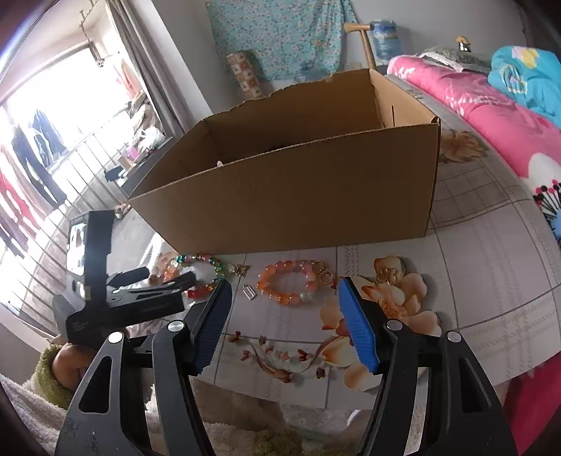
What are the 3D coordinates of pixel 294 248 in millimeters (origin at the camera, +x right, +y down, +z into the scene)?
(7, 16, 203)

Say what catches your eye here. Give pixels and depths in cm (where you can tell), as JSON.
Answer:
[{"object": "bed", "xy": [491, 281]}, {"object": "smaller bracelet", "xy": [286, 284]}, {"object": "cardboard box", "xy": [298, 196], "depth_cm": 14.9}, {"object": "small clasp", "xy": [250, 292], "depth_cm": 19.4}]

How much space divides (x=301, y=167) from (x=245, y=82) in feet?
6.647

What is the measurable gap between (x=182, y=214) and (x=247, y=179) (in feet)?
0.282

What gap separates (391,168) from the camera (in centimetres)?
11.8

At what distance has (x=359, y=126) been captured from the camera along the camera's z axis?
288 millimetres

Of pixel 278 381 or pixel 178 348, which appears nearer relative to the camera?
pixel 178 348

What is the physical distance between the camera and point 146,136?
1.411m

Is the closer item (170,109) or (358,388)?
(358,388)

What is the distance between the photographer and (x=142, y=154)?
1.288 metres

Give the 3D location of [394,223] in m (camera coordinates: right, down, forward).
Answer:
(0.086, -0.006, 0.156)

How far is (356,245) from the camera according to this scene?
18.6 centimetres

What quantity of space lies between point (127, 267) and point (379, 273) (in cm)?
161.8

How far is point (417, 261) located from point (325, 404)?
0.432ft

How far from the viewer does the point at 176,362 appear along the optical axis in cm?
5.2

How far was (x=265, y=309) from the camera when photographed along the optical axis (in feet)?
0.582

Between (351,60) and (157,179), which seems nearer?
(157,179)

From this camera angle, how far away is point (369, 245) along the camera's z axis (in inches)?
7.12
